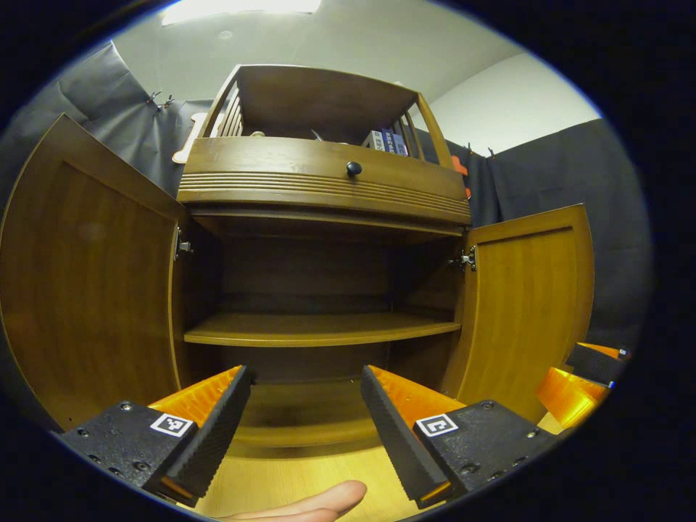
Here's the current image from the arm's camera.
Between point (347,423) and point (263,362), the lens is nearest to point (347,423).
From the lens, point (350,152) is about 368 mm away.
In this image, the depth of point (449,183) is roughly 428 mm.
Between point (357,358) and point (405,213), the nearer to the camera turns out to be point (405,213).
